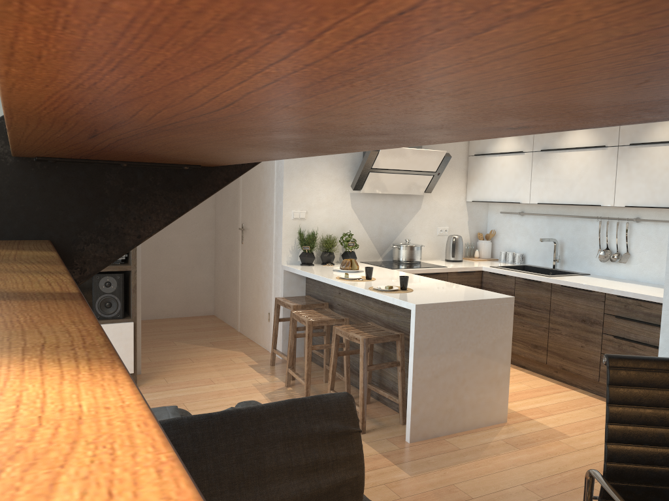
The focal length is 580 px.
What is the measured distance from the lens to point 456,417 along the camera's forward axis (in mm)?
3649

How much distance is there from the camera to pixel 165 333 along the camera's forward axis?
19.7ft

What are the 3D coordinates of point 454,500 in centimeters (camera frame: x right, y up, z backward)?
(59, -123, -284)

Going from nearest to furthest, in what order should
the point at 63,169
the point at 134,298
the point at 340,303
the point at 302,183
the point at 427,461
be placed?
the point at 63,169 < the point at 427,461 < the point at 134,298 < the point at 340,303 < the point at 302,183

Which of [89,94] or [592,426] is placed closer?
[89,94]

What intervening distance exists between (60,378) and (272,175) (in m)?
5.11

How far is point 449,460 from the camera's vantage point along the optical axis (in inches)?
129

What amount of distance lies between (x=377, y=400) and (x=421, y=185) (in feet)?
7.49

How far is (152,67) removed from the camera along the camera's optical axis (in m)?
0.20

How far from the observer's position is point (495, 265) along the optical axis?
5550mm

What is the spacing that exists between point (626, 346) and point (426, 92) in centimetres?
454

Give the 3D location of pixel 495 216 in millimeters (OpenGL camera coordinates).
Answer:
(1707, 357, -6140)

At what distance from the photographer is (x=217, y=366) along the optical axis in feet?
16.1

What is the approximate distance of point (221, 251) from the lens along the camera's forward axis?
262 inches

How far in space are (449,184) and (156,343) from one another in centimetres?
332

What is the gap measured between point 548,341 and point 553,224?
1.23 metres

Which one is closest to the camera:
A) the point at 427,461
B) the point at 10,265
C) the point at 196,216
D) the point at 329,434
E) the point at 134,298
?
the point at 10,265

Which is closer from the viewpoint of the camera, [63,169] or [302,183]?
[63,169]

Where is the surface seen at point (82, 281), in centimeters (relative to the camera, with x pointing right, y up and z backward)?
(-40, -5, -92)

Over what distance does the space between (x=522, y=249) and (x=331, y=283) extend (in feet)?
8.01

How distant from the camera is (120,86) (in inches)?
9.6

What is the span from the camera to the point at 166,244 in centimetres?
661

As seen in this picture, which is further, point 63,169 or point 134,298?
point 134,298
